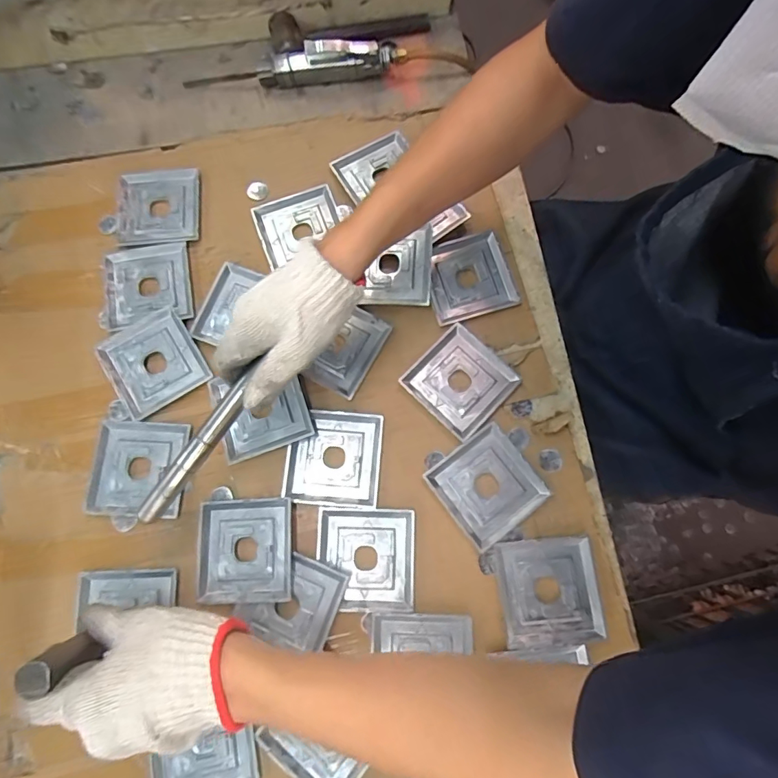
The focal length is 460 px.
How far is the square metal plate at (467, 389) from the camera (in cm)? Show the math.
Edge pixels: (428, 350), (494, 412)
True span ≈ 9.2 cm
Span in the image = √((494 - 428)² + (412 - 350)²) = 91 px
Depth = focal length · true span / span in the image = 460 · 9.2 / 91 = 46.5 cm
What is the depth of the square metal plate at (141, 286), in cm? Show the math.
Edge pixels: (104, 286), (191, 286)
True span ≈ 9.4 cm
Span in the image = 191 - 104 = 87 px
Depth = focal length · true span / span in the image = 460 · 9.4 / 87 = 49.7 cm
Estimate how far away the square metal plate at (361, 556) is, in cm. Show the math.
Edge pixels: (366, 509), (366, 612)
True span ≈ 9.6 cm
Span in the image = 612 - 509 = 103 px
Depth = focal length · true span / span in the image = 460 · 9.6 / 103 = 42.9 cm
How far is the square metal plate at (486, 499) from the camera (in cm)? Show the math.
Edge pixels: (453, 450), (515, 528)
True span ≈ 9.7 cm
Span in the image = √((515 - 453)² + (528 - 450)²) = 100 px
Depth = focal length · true span / span in the image = 460 · 9.7 / 100 = 44.6 cm
